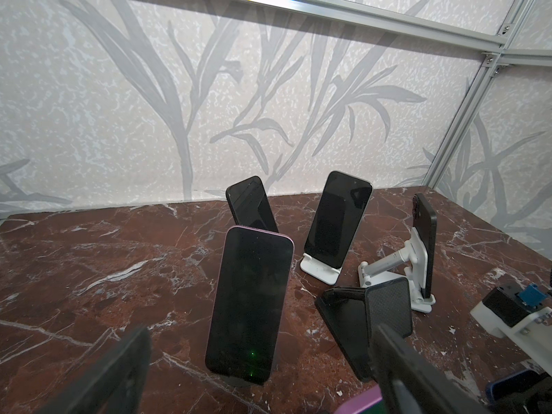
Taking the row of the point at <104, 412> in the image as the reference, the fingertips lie above it.
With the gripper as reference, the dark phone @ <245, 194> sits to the left.
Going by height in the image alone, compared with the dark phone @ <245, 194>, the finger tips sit lower.
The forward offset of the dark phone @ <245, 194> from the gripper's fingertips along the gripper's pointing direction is 0.24 m.
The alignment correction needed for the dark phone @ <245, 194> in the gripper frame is 0.02 m left and 0.05 m down.
